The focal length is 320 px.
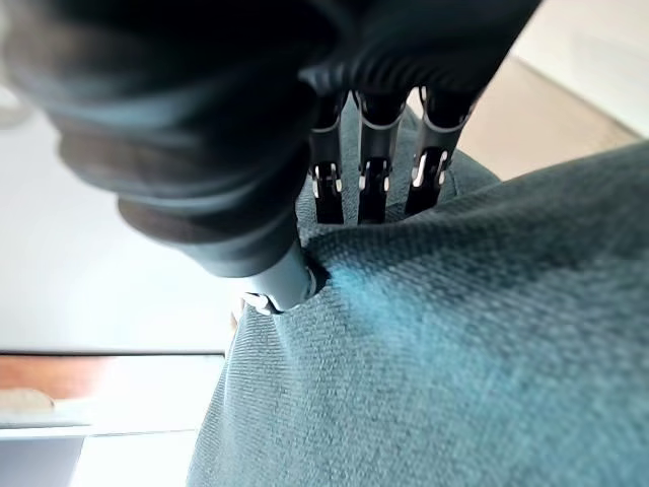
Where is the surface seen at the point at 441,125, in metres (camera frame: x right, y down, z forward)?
(0.041, -0.042, 0.101)

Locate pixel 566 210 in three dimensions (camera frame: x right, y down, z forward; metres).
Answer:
(0.059, -0.011, 0.073)

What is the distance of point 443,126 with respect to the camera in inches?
3.98

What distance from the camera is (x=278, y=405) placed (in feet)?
0.415

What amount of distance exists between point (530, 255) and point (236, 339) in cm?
13.6

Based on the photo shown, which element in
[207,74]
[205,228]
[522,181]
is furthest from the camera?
[522,181]

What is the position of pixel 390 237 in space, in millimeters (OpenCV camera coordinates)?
(26, -7, 104)

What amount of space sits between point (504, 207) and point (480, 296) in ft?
0.080

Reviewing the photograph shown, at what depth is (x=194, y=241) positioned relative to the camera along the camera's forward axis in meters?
0.070

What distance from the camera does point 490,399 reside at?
0.268ft

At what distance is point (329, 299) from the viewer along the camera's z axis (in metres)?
0.115

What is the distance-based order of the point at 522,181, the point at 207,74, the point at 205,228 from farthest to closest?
the point at 522,181 > the point at 205,228 > the point at 207,74

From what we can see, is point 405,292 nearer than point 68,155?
No

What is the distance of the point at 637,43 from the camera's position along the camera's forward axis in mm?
229

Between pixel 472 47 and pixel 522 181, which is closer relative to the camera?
pixel 472 47

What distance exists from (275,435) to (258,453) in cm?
1.4

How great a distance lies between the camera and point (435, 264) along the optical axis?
90 millimetres

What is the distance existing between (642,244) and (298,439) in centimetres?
11.2

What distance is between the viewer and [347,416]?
0.109 m

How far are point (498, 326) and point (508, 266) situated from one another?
1.5 centimetres

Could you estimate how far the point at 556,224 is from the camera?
0.245ft

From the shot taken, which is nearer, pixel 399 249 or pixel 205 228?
pixel 205 228

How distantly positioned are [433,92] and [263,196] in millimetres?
52
